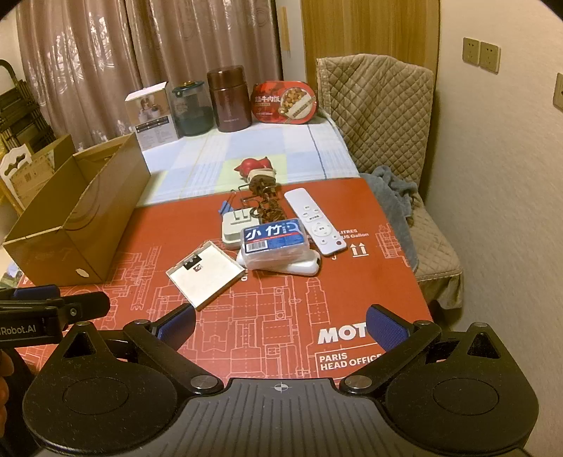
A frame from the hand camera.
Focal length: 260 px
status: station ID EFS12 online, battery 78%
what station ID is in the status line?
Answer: Station ID EFS12
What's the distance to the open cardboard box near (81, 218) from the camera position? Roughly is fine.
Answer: Depth: 324 mm.
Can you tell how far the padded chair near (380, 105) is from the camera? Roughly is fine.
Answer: Close to 747 mm.
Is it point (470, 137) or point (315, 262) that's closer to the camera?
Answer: Point (315, 262), I think.
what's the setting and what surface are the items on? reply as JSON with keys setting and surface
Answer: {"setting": "indoor room", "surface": "table with an orange-red printed covering"}
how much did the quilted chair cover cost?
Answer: Can't tell the cover's price from a photo.
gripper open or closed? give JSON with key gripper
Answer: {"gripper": "open"}
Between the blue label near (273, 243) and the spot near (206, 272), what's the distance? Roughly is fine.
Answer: roughly 114 mm
